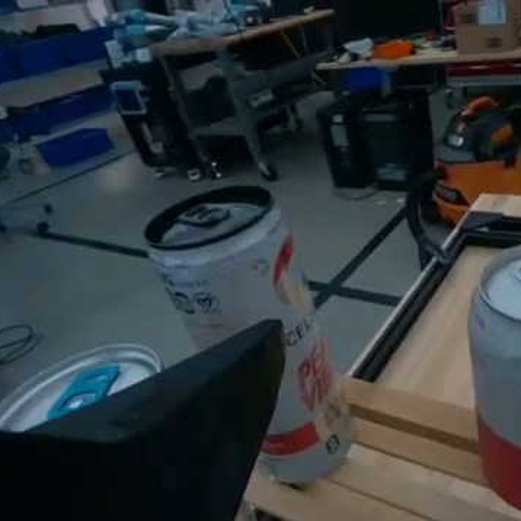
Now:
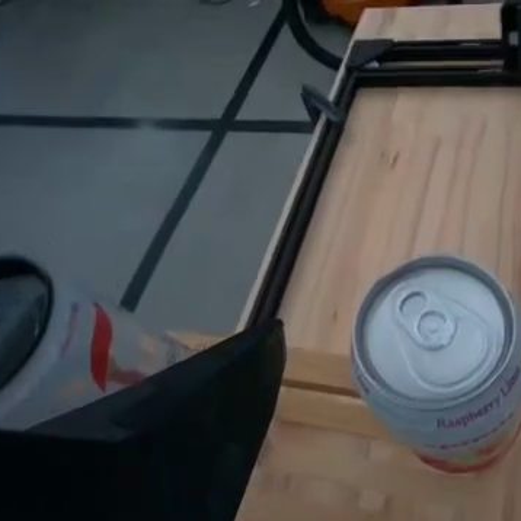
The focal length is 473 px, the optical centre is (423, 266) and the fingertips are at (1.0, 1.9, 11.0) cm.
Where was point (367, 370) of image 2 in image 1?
[487, 305]
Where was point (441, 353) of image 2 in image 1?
out of view
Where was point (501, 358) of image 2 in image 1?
out of view
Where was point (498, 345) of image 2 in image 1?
out of view
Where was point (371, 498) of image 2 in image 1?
out of view
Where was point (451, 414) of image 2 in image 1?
out of view
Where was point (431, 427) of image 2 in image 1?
out of view
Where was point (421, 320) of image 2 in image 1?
out of view
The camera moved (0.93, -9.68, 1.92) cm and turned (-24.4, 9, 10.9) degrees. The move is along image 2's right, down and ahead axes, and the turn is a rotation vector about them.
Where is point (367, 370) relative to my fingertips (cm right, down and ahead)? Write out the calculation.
In image 1: (487, 305)
Lens distortion: small
Corrected for the turn = (487, 305) rotated by (24.4, -9, -10.9) degrees = (400, 92)
Shift in y = 92 − 370 = -278 px
Pixels from centre = 92 − 266 = -174 px
Depth = (focal length × move down − pixels from centre × move ahead) / shift = (473 × (-9.68) − (-174) × 1.92) / (-278) = (-4578.64 − (-334.08)) / (-278) = -4244.56 / (-278) = 15.3 cm
Right of the camera = (x − centre x) × depth / focal length = (367 − 423) × 15.3 / 473 = -1.8 cm
Down from the camera = (y − centre y) × depth / focal length = (370 − 266) × 15.3 / 473 = 3.4 cm
From the fingertips = (right, down, depth) − fingertips = (-1.8, 3.4, 15.3) − (1.0, 1.9, 11.0) = (-2.8, 1.5, 4.3) cm
If I closed now, would that point be between the fingertips? no
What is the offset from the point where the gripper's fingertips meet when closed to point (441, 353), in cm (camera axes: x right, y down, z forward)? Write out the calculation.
In image 1: out of view, so can't triangulate
Depth ≈ 15.0 cm
Right of the camera = (x − centre x) × depth / focal length = (441 − 423) × 15.0 / 473 = 0.6 cm
Down from the camera = (y − centre y) × depth / focal length = (353 − 266) × 15.0 / 473 = 2.8 cm
From the fingertips = (right, down, depth) − fingertips = (0.6, 2.8, 15.0) − (1.0, 1.9, 11.0) = (-0.4, 0.9, 4.0) cm
If I closed now, would that point be between the fingertips? no
